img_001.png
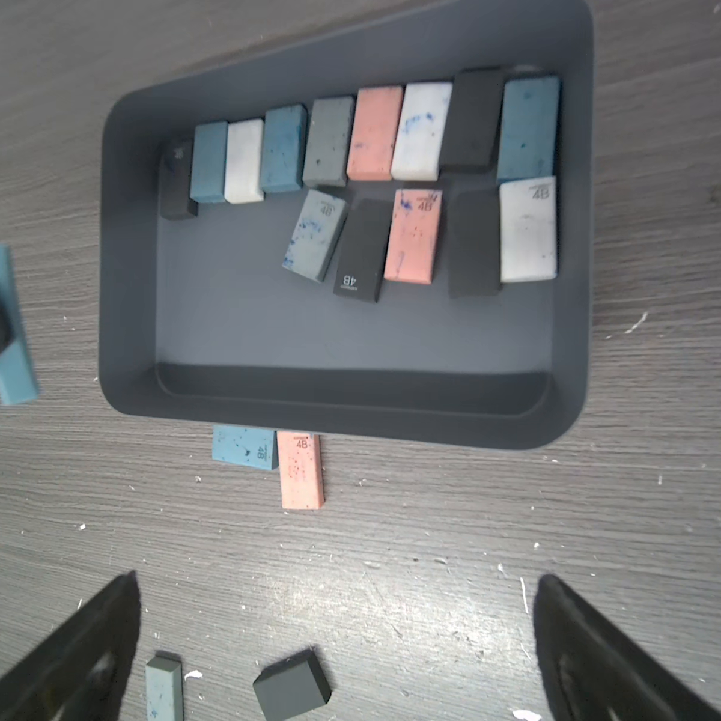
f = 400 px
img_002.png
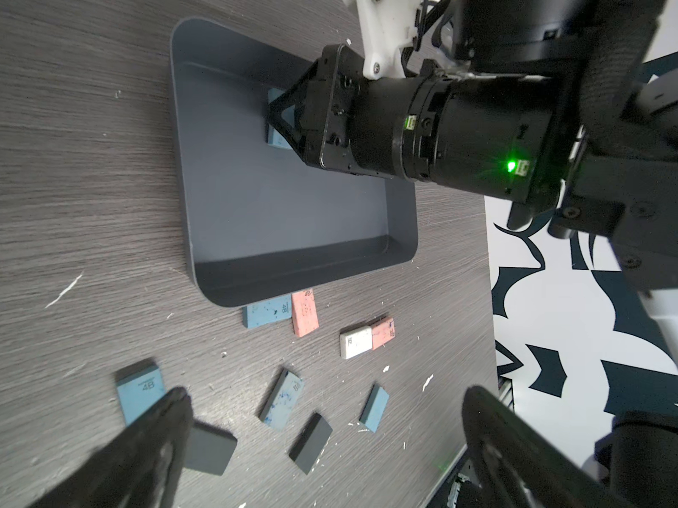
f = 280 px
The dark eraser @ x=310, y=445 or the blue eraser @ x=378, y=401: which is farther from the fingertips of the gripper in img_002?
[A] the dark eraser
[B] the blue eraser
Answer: B
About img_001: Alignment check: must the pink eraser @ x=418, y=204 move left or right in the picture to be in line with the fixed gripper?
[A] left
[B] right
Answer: A
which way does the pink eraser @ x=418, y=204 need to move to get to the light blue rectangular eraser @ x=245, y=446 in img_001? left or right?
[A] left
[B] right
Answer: A
